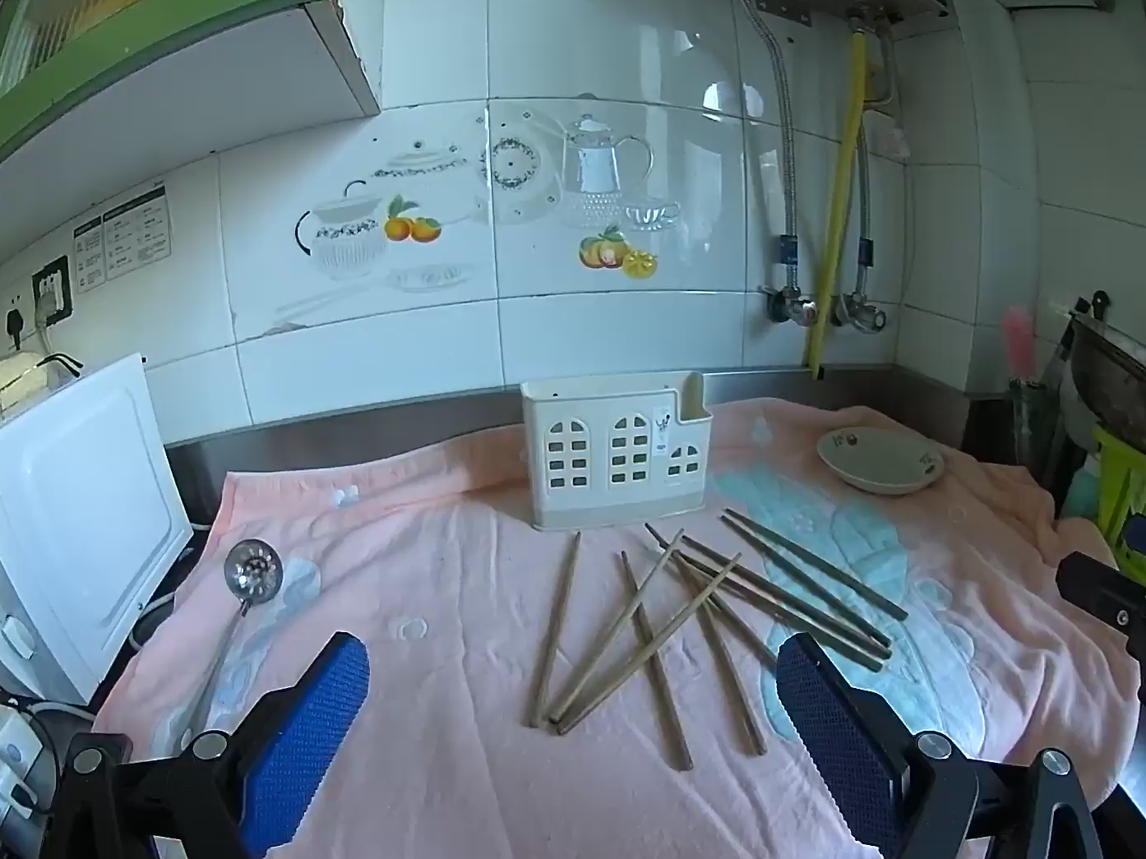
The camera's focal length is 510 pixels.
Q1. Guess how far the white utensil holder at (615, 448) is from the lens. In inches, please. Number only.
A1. 19

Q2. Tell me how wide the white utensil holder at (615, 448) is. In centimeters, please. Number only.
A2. 19

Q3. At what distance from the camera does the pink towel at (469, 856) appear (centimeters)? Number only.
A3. 22

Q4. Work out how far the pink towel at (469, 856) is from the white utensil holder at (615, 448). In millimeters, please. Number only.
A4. 376

